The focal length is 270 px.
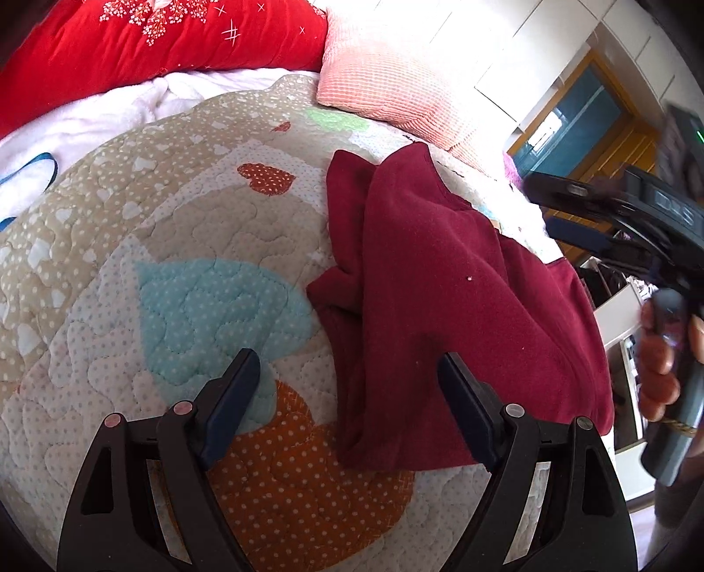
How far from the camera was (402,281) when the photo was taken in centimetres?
13.4

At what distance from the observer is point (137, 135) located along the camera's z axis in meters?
0.142

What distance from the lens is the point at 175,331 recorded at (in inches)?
3.98

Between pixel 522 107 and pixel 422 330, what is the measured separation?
84.51 inches

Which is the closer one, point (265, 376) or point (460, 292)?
point (265, 376)

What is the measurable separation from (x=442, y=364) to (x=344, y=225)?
0.334ft

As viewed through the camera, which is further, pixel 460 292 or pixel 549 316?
pixel 549 316

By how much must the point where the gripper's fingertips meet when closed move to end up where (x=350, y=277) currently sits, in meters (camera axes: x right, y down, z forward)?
(0.002, -0.040, 0.007)

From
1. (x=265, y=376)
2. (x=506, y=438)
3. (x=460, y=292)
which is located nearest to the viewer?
(x=506, y=438)

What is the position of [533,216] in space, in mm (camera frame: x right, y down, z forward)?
(455, -177, 537)

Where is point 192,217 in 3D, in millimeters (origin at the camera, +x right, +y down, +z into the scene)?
(-91, -42, 137)

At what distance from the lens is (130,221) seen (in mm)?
113

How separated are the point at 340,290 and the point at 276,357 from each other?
0.149 ft

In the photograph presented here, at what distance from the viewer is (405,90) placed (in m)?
0.306

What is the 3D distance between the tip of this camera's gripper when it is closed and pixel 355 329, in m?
0.015

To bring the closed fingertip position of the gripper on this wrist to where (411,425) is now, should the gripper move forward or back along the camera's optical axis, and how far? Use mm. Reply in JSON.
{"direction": "back", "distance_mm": 27}

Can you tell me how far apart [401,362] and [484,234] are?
0.530 ft

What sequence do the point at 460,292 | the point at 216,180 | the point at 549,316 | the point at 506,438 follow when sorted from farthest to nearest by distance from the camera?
the point at 549,316
the point at 216,180
the point at 460,292
the point at 506,438

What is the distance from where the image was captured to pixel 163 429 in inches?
2.18

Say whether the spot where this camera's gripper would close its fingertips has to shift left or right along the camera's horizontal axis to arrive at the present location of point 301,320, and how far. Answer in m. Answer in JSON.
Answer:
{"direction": "left", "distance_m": 0.023}

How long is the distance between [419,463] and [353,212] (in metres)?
0.149

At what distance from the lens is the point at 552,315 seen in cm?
20.1

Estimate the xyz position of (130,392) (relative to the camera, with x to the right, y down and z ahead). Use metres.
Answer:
(-0.086, 0.041, 0.076)

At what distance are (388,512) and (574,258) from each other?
106.40 inches

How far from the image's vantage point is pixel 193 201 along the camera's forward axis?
0.143 metres

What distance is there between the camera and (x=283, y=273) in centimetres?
14.5

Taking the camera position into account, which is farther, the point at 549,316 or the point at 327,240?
the point at 549,316
